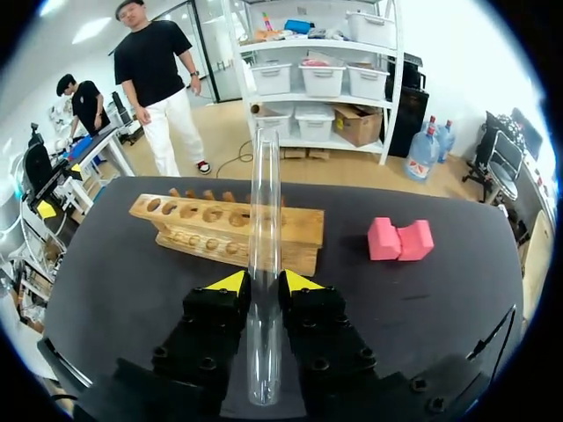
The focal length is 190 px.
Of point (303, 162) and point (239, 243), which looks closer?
point (239, 243)

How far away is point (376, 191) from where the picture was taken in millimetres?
278

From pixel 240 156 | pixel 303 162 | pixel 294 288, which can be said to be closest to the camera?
pixel 294 288

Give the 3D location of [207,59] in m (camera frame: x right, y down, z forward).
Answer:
(-1.111, -2.563, 2.387)

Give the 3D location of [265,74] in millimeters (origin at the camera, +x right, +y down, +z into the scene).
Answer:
(-35, -897, 1050)

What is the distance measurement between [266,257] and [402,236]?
19.6cm

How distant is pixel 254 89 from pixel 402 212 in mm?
1425

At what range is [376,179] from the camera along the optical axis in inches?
51.59

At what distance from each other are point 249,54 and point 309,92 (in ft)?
2.20

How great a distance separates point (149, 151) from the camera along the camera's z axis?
2310mm

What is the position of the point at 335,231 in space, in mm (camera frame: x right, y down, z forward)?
(89, 37, 242)

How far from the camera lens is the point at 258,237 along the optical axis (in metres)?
0.12

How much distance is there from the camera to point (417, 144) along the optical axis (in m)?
1.09

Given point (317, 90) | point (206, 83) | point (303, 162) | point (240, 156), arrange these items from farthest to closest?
point (206, 83) → point (240, 156) → point (303, 162) → point (317, 90)

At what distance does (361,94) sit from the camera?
1.01 meters

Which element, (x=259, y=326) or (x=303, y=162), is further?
(x=303, y=162)

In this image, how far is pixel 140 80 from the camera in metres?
0.75

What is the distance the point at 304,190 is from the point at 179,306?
255mm

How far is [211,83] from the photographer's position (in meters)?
2.76

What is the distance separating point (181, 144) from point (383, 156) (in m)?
2.34

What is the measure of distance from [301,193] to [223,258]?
0.15 meters

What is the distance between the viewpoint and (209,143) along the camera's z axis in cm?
203.9

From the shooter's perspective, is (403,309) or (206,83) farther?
(206,83)
